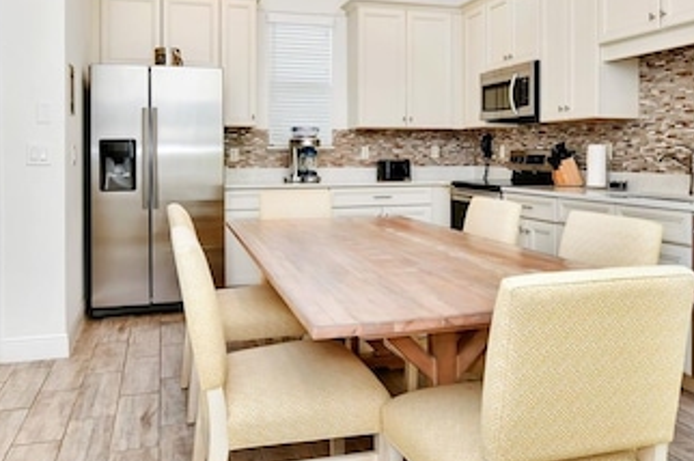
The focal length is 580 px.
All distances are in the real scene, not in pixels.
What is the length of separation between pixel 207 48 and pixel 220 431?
11.7 ft

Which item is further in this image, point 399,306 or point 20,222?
point 20,222

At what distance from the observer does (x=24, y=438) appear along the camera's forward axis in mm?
2405

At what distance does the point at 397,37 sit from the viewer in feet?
16.1

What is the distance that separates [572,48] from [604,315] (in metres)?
3.16

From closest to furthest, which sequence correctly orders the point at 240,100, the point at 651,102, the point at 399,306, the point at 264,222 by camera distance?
the point at 399,306 < the point at 264,222 < the point at 651,102 < the point at 240,100

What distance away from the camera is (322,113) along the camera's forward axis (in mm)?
5150

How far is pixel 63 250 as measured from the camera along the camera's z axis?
3.23m

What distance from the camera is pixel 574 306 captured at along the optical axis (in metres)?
1.12

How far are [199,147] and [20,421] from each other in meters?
2.13

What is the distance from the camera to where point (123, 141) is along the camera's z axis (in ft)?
13.0

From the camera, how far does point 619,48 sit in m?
3.49

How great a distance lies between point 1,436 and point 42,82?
5.80 ft

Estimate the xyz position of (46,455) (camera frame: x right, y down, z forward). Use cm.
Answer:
(-113, 82, 228)

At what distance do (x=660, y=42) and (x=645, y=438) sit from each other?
8.76 ft

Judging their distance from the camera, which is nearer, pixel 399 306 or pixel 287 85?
pixel 399 306

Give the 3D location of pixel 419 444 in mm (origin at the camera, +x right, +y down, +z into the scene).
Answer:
(170, 502, 1482)

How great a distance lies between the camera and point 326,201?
11.2 feet

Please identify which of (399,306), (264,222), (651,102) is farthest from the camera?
(651,102)

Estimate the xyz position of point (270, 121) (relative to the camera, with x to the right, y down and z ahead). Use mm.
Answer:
(-676, -977, 4995)

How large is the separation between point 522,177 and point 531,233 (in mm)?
764

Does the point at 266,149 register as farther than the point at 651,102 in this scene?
Yes

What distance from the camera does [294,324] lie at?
2461 mm
